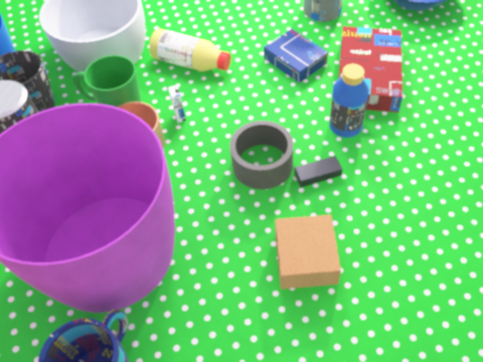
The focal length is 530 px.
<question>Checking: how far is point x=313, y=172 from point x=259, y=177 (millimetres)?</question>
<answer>81 mm</answer>
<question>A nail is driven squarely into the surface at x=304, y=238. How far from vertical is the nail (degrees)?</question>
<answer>0 deg</answer>
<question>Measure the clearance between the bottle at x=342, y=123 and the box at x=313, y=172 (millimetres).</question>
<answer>52 mm</answer>
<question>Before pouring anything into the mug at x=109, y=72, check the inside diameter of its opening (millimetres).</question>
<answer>72 mm</answer>
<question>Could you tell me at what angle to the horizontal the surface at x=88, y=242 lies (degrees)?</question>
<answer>0 deg</answer>
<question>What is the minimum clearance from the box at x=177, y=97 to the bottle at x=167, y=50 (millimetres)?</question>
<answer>81 mm</answer>
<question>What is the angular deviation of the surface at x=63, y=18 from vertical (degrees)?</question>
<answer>9 deg</answer>
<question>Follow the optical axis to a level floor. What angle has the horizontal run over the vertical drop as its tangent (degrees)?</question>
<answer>35 deg</answer>
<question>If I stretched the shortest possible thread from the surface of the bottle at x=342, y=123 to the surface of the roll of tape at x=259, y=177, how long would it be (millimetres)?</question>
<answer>81 mm</answer>
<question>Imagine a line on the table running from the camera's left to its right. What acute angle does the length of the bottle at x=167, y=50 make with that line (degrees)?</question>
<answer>23 deg</answer>
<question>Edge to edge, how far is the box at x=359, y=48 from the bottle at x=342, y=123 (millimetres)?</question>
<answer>8 mm</answer>
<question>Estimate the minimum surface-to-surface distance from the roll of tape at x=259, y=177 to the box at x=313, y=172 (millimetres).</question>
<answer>5 mm</answer>
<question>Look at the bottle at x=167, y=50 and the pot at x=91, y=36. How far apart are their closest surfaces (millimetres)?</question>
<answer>17 mm</answer>
